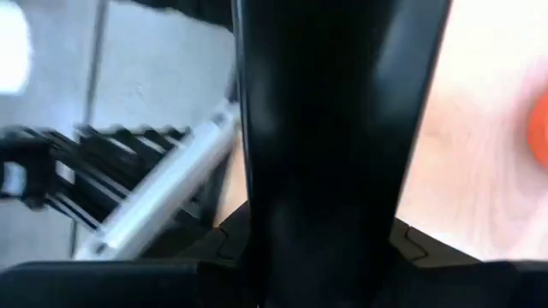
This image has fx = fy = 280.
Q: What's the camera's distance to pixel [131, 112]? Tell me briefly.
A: The depth is 1.5 m.
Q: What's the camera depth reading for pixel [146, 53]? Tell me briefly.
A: Approximately 1.4 m.
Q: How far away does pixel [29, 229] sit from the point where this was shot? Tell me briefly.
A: I'd say 2.4 m.
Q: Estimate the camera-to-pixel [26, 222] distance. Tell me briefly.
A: It's about 2.4 m away.
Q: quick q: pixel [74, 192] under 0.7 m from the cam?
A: Yes.
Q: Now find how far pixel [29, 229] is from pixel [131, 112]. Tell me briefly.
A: About 1.8 m, straight-line.
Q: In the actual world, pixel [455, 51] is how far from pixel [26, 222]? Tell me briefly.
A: 3.2 m or so.
